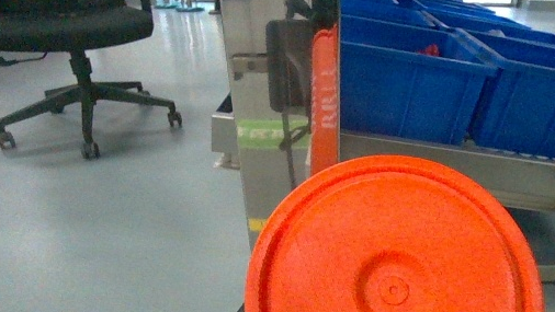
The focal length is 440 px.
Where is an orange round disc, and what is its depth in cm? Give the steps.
Position in the image: (395, 292)
Opposite edges: (246, 305), (543, 305)
Size in the image = 543 - 246 = 297 px
True size: about 4.5 cm
Depth = focal length * true size / size in the image = 440 * 4.5 / 297 = 6.7 cm
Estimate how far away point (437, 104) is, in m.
0.82
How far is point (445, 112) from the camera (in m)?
0.83
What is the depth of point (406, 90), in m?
0.80
